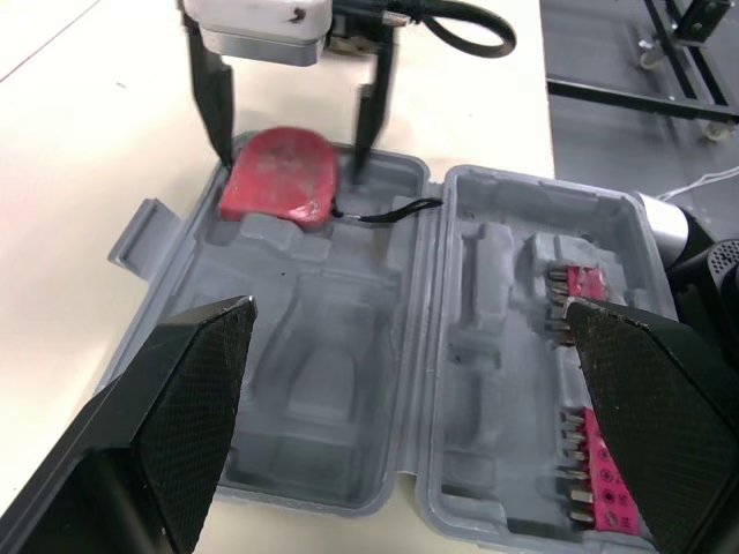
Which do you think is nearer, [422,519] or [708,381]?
[708,381]

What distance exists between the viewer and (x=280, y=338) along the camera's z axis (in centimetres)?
21.2

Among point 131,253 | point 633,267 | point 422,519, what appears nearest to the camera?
point 422,519

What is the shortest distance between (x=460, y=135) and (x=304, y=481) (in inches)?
9.94

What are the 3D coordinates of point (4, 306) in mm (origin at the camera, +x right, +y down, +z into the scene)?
(-179, 15, 217)

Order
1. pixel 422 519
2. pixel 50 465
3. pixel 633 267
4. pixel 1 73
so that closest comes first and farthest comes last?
pixel 50 465, pixel 422 519, pixel 633 267, pixel 1 73

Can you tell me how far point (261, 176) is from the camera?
0.250 m

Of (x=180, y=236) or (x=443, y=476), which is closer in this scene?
(x=443, y=476)

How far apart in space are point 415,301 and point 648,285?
0.126m

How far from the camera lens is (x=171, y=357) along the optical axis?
0.066 m

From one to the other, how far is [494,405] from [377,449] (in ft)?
0.183

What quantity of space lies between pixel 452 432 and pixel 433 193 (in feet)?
0.442

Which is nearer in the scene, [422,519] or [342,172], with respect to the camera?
[422,519]

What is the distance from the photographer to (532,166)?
0.311 meters

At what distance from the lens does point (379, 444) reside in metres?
0.183

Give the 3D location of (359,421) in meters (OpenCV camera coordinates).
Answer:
(-0.005, 0.061, 0.190)

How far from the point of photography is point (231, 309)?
8.6 centimetres

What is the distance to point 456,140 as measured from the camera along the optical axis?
0.322m

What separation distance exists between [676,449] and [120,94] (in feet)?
1.274

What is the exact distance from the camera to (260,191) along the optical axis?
9.64 inches

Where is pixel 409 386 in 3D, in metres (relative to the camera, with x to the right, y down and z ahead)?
(0.016, 0.047, 0.194)

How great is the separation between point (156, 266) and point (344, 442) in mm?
119

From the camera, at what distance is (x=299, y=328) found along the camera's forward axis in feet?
0.709
